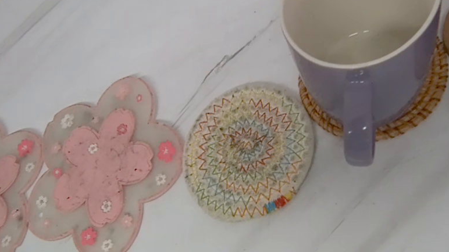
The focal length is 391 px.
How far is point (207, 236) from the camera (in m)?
0.291
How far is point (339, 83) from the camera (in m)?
0.210
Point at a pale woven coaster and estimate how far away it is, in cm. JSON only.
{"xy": [246, 154], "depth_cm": 29.8}
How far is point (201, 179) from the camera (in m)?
0.303
